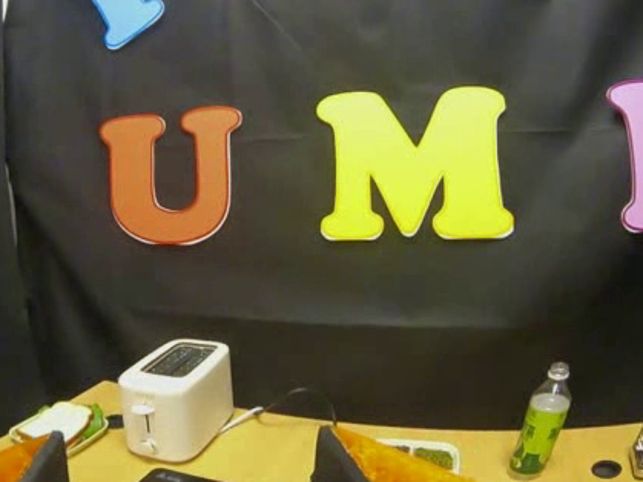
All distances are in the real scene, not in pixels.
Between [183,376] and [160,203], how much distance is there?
0.43 meters

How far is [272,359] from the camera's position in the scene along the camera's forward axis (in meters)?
0.94

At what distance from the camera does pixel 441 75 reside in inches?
32.71

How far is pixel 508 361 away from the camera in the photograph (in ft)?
2.81

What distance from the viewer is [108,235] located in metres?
0.97

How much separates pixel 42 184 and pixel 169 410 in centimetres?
68.4

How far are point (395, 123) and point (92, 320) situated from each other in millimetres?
795

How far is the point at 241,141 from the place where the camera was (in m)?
0.91

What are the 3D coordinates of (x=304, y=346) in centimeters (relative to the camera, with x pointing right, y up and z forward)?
(-2.7, -22.8, 92.3)

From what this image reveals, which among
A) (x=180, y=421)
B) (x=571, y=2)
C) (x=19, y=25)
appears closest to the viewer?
(x=180, y=421)

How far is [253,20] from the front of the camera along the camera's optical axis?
86.2cm

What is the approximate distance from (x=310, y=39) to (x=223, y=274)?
1.777 feet

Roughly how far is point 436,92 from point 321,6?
28.2 cm

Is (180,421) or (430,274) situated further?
(430,274)

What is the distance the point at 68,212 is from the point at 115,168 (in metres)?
0.17

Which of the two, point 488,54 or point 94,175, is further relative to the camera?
point 94,175

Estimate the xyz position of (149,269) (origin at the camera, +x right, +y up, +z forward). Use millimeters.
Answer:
(-353, -69, 968)

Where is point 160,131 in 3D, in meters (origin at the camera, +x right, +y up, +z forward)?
(-0.317, 0.253, 0.924)

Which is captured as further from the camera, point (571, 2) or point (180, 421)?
point (571, 2)

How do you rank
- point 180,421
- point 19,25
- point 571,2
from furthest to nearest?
point 19,25
point 571,2
point 180,421

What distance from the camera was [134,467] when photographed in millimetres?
647

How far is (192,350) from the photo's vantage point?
79.5 cm

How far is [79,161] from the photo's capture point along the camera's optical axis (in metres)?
0.96
